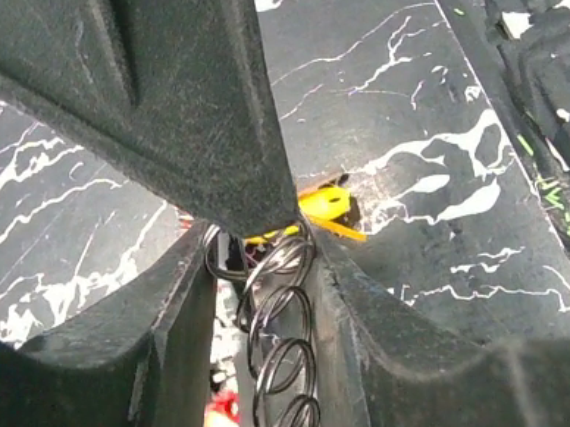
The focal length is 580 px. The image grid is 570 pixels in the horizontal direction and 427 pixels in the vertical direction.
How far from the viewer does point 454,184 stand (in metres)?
0.237

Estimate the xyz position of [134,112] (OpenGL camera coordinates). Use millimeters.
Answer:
(-25, 17, -93)

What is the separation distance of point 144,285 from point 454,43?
19.9cm

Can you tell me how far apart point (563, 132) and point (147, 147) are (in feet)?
0.616

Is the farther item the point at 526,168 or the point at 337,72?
the point at 337,72

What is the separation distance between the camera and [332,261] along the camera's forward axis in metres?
0.118

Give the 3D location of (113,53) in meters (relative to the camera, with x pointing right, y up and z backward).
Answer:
(-0.027, 0.025, -0.088)

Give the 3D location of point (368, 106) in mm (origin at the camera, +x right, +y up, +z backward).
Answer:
(38, 49, -261)

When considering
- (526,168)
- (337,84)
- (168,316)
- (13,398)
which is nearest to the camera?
(13,398)

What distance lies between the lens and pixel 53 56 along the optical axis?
3.45 inches

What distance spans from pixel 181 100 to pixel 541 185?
6.84 inches

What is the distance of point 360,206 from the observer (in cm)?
25.2

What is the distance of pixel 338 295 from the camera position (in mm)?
99

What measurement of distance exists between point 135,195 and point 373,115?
0.135 metres

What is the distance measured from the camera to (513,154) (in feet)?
0.753

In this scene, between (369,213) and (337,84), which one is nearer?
(369,213)

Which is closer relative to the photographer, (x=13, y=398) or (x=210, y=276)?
(x=13, y=398)

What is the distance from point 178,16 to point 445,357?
0.064m

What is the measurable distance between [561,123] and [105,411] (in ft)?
0.735

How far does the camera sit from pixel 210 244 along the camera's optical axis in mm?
130

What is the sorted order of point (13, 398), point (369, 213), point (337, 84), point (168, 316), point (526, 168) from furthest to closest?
point (337, 84) > point (369, 213) > point (526, 168) > point (168, 316) > point (13, 398)

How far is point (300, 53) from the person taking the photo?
0.932 ft

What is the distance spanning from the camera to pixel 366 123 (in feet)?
0.852
